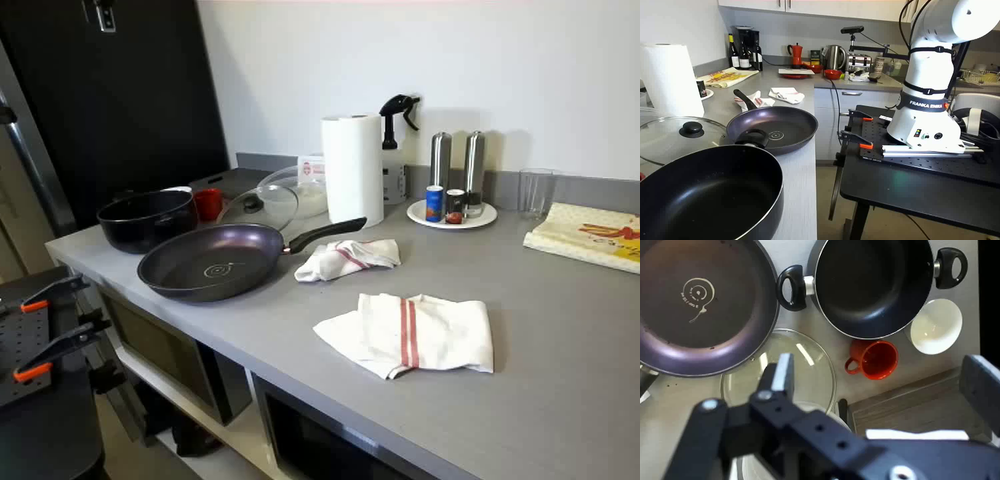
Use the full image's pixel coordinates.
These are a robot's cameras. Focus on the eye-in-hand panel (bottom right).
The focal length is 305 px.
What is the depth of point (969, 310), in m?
0.775
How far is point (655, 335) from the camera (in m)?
0.598
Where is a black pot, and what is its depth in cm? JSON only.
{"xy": [872, 274], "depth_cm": 68.8}
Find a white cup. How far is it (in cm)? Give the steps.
Location: (936, 326)
Edges: (919, 351), (955, 303)
Size in pixels = sqrt((955 - 919)^2 + (351 - 303)^2) = 60 px
Real size: about 13.8 cm
Depth = focal length * real size / size in pixels = 305 * 13.8 / 60 = 70.2 cm
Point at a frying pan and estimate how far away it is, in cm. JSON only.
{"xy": [689, 293], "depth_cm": 59.2}
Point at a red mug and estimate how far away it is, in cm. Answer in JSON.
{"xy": [879, 361], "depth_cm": 71.4}
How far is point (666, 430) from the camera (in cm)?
66.2
